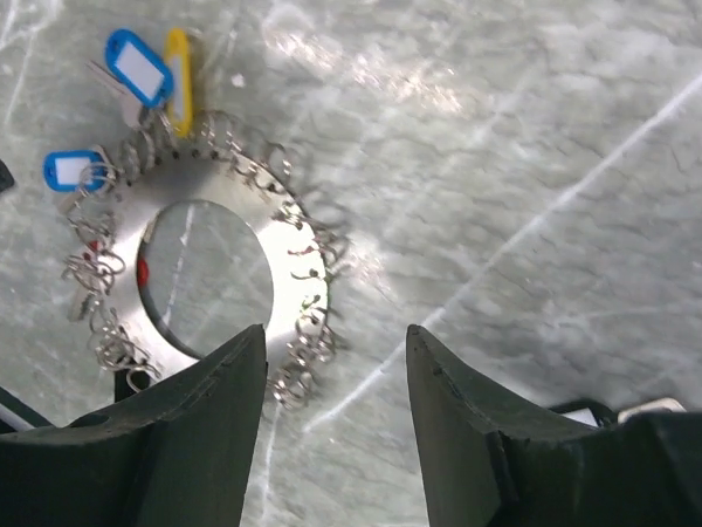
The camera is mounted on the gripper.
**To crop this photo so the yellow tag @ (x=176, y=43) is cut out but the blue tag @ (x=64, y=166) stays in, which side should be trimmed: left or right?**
right

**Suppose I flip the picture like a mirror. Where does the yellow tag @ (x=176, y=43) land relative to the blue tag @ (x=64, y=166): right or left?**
left

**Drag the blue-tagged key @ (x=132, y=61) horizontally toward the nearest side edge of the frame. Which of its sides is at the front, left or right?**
left

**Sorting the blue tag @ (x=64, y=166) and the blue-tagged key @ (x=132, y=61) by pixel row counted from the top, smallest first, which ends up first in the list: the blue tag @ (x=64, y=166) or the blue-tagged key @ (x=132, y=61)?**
the blue-tagged key

